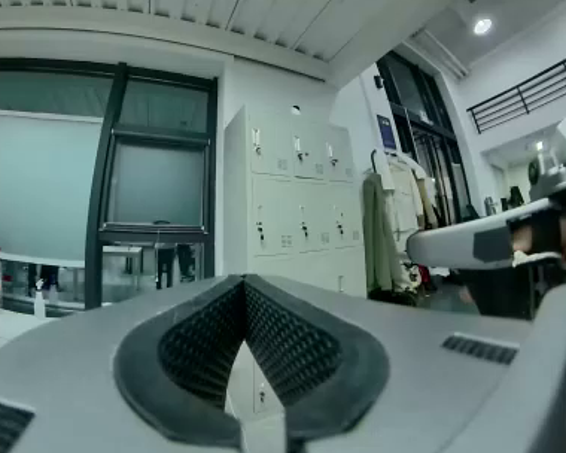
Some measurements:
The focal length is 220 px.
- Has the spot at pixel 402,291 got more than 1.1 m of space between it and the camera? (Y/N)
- Y
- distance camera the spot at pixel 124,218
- 1.45 m
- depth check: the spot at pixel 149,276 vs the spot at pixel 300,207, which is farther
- The spot at pixel 149,276
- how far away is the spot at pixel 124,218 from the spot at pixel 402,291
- 2.42 m
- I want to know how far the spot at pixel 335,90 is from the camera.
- 2.28 m
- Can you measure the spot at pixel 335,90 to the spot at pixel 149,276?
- 2.68 m
